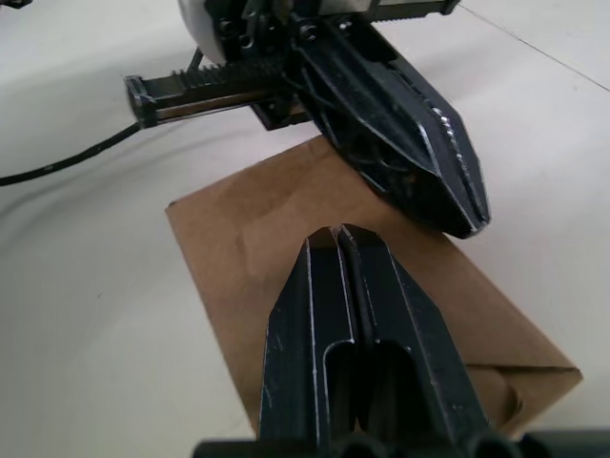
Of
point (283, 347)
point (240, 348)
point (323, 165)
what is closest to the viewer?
point (283, 347)

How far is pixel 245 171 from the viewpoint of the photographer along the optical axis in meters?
0.131

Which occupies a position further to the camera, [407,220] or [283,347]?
[407,220]

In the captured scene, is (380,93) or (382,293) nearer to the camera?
(382,293)

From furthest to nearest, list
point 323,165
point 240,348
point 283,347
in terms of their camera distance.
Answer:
point 323,165 → point 240,348 → point 283,347

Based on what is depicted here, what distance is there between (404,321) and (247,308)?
4.6 centimetres

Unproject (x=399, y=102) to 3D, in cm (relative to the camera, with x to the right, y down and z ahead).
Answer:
(2.4, -3.2, 9.4)

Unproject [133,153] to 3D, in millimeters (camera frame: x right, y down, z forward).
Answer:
(-102, -45, 224)

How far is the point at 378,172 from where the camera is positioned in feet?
0.339

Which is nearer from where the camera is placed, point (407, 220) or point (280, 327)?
point (280, 327)

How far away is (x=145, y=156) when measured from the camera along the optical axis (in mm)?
221

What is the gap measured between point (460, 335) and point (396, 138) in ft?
0.161

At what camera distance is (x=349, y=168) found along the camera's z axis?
0.121 metres

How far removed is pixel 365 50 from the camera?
0.362 ft

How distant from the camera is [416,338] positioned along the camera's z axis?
0.061m

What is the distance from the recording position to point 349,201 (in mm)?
114

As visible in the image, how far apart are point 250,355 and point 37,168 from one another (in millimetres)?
215

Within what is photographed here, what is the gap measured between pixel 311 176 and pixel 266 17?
0.173ft

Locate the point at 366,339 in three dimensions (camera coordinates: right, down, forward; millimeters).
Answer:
(10, 18, 62)

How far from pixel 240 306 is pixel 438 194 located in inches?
2.27

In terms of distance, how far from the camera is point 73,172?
0.221 metres

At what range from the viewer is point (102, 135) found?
238 millimetres
